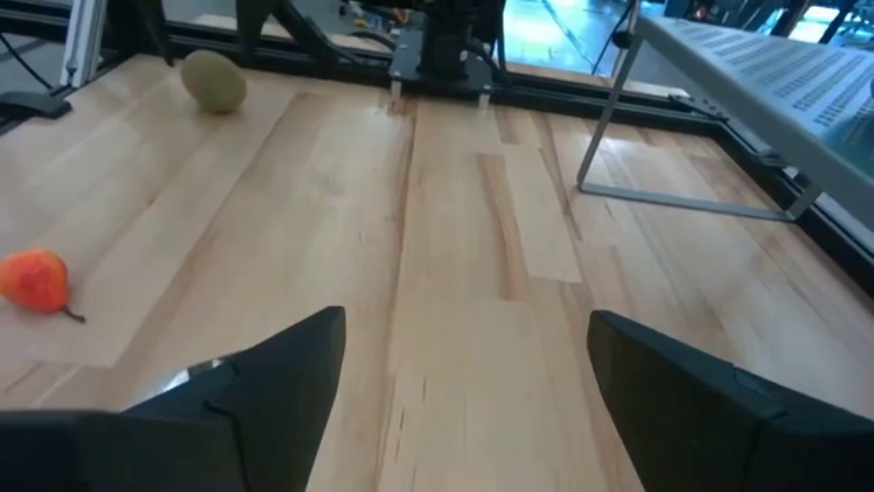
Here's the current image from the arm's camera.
Q: If the small orange-red toy fruit @ (34, 287) were pushed sideways toward the image's nearest edge, would it go left or right?
A: Left
Q: On which side should I place a label so it sits over the small orange-red toy fruit @ (34, 287), left or right?
A: Left
Q: With a depth crop keeping only points farther than some threshold, which of the brownish-green oval fruit @ (213, 81) or the small orange-red toy fruit @ (34, 287) could be kept while the other is removed?
A: The brownish-green oval fruit
Q: If the brownish-green oval fruit @ (213, 81) were nudged away from the picture's centre line, which way would it travel, left or right?
A: Left
Q: To push the brownish-green oval fruit @ (213, 81) off the farther of the photo's left and right edges, which side of it do I poke, right or left?
A: Left
